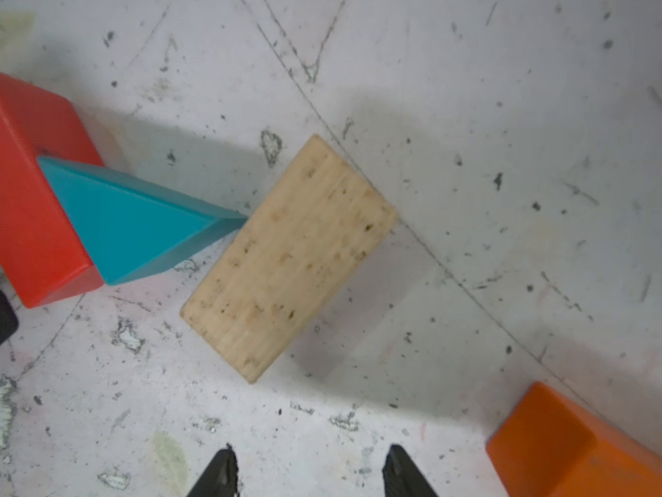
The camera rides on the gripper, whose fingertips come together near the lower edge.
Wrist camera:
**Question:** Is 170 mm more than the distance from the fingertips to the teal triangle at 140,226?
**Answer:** yes

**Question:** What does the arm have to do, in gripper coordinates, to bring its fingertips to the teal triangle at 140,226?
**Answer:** 47 mm left; 58 mm up; 26 mm forward

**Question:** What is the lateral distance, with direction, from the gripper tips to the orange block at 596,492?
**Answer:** 74 mm right

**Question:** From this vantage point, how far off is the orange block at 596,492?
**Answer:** approx. 85 mm

